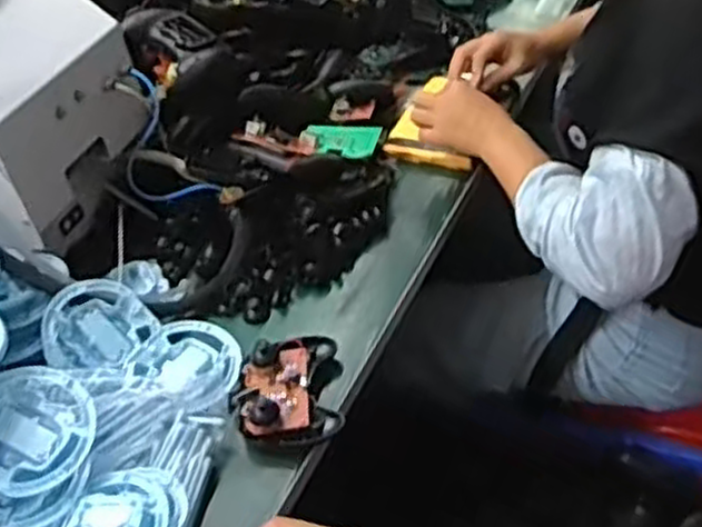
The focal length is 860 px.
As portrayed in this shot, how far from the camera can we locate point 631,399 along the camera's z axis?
1.035 metres

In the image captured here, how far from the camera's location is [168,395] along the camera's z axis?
769mm

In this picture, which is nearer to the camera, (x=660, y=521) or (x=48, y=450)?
(x=48, y=450)

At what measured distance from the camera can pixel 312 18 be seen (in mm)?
1167

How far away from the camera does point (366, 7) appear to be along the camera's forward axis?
4.091ft

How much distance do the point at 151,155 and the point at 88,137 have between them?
0.078 meters

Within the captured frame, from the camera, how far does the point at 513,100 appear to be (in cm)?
112.7

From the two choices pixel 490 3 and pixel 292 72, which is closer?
pixel 292 72

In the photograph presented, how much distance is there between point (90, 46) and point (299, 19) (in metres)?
0.328

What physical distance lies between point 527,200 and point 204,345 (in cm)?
34.5

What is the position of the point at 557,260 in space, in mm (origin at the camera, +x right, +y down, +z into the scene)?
(196, -3, 810)

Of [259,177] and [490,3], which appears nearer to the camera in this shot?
[259,177]

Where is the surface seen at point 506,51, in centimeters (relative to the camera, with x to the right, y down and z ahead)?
(19.7, -26.7, 108.4)

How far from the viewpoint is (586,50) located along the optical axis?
3.073ft

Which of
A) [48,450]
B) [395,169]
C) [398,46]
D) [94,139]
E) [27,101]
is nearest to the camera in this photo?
[48,450]

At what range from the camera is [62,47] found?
0.889m

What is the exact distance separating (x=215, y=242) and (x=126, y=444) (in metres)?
0.283

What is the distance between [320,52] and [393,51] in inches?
4.99

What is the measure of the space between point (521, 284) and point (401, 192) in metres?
0.209

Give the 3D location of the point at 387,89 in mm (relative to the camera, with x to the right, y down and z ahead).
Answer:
(49, -231, 1147)

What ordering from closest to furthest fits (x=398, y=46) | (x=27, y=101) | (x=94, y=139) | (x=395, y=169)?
(x=27, y=101)
(x=94, y=139)
(x=395, y=169)
(x=398, y=46)

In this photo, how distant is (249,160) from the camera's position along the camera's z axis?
94.5cm

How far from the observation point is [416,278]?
2.943 feet
